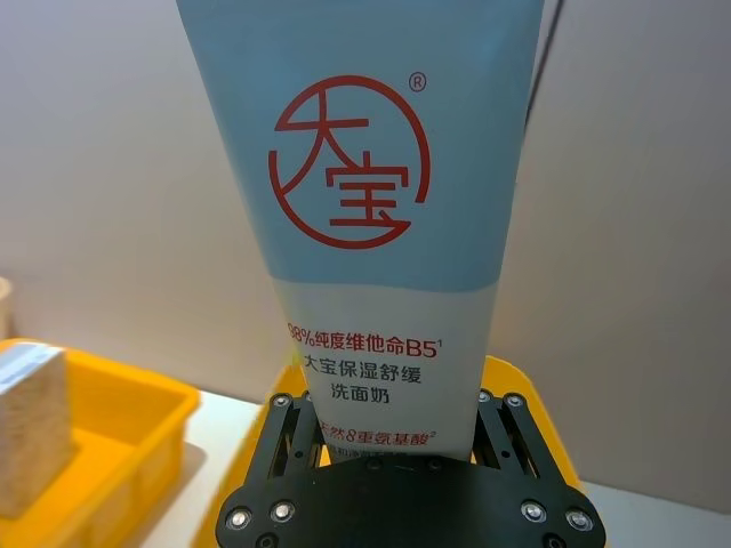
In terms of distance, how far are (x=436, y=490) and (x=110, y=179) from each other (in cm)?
42.5

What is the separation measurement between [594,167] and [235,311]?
353 mm

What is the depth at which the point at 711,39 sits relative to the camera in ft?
1.100

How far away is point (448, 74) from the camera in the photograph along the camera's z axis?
0.076m

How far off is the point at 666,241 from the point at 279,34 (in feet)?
1.354

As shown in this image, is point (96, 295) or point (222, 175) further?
point (96, 295)

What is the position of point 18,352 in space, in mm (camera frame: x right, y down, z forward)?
(-243, 55, 310)

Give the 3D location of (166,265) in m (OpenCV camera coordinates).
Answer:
(-0.198, -0.008, 0.440)

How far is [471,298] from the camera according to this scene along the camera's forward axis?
102 millimetres

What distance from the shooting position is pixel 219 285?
1.447ft

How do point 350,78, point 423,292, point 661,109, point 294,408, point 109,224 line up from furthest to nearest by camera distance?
point 109,224 > point 661,109 > point 294,408 > point 423,292 > point 350,78

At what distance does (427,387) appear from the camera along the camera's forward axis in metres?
0.114

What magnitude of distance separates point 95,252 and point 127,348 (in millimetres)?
107

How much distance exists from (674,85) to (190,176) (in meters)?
0.411

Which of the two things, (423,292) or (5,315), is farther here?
(5,315)

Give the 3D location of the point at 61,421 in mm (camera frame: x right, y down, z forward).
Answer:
(-230, 111, 333)

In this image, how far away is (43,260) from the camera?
454mm

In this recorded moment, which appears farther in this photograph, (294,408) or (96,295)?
(96,295)

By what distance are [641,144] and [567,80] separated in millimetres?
81

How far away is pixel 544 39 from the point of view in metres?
0.350

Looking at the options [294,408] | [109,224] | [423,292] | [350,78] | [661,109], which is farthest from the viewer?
[109,224]

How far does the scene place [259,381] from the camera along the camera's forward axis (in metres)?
0.471

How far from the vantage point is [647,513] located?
44.2 cm
